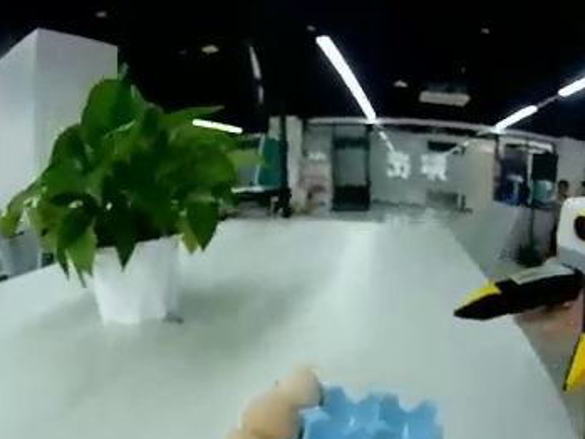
- 3D distance between point (x=104, y=109) and point (x=502, y=357): 605 millimeters.
- point (x=166, y=128) → point (x=230, y=223) length: 1135 millimeters.
- estimated depth of point (x=230, y=223): 1568 millimeters.
- point (x=148, y=201) or point (x=312, y=27) nearer camera: Point (x=148, y=201).
- point (x=502, y=357) distance from viewpoint: 380 millimeters.
- point (x=166, y=128) vs point (x=470, y=381) nearer: Point (x=470, y=381).
- point (x=104, y=109) camera depth: 405 millimeters.
- est. distance point (x=312, y=27) to point (x=470, y=381): 4046 millimeters.
